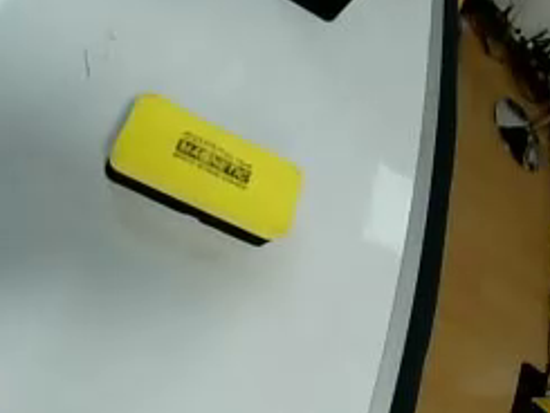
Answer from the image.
### how big is the yellow eraser located at (169, 158) lengthwise
Tell me briefly.
Physically, the yellow eraser located at (169, 158) is about 10.8 centimeters in length.

